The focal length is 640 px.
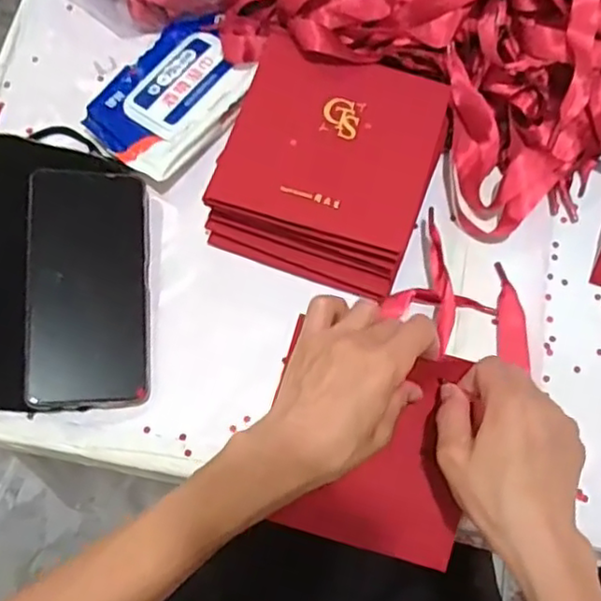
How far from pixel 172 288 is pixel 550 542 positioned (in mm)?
308

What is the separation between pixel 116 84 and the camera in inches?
20.31

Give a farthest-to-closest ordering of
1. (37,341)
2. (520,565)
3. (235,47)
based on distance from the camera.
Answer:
1. (235,47)
2. (37,341)
3. (520,565)

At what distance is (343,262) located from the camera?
44.2cm

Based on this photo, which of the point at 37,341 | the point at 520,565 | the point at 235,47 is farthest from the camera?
the point at 235,47

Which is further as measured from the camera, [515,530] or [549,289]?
[549,289]

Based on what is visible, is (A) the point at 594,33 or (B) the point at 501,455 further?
(A) the point at 594,33

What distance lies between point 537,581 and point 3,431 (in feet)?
1.174

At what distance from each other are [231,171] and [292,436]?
7.62 inches

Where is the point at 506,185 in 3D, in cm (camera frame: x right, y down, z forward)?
(15.1, -8.4, 46.3)

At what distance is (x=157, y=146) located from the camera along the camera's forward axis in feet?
1.617

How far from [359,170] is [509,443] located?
0.212 m

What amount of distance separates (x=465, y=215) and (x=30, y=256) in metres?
0.308

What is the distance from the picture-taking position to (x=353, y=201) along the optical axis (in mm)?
437

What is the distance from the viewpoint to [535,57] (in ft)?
1.530

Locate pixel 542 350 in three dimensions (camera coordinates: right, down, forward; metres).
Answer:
(0.173, 0.035, 0.444)

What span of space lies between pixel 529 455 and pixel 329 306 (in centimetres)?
14.5

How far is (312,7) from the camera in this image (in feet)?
1.513

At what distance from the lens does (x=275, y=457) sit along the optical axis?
34.3cm

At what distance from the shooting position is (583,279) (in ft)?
1.503

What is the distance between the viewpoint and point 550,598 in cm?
31.4

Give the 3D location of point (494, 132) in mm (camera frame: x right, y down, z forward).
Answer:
(144, -124, 469)

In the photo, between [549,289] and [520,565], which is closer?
[520,565]
